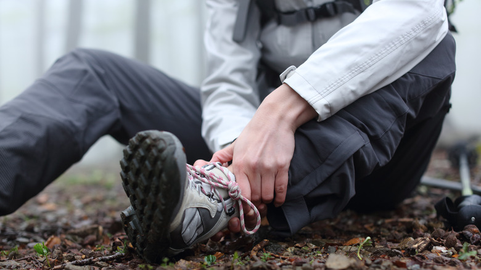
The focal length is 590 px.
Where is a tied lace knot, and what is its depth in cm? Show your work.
Position in the image: (224, 185)
Edges: (186, 164), (259, 223)
Size in pixels = √((259 − 186)² + (223 − 164)²) = 94 px
Physical size ≈ 14.9 cm
Depth = focal length × physical size / size in pixels = 590 × 14.9 / 94 = 93.5 cm
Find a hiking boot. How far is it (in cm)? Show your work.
Position in the image: (174, 197)
Edges: (123, 158), (251, 233)
Size in pixels = √((251 − 123)² + (233 − 158)²) = 148 px
Physical size ≈ 22.0 cm
Depth = focal length × physical size / size in pixels = 590 × 22.0 / 148 = 87.7 cm
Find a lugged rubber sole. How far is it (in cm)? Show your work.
Position in the image: (152, 190)
Edges: (147, 261), (156, 131)
Size in pixels = √((156 − 147)² + (261 − 131)²) = 130 px
Physical size ≈ 18.7 cm
Depth = focal length × physical size / size in pixels = 590 × 18.7 / 130 = 84.9 cm
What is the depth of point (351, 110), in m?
0.958
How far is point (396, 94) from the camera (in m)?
0.969
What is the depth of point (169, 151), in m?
0.816
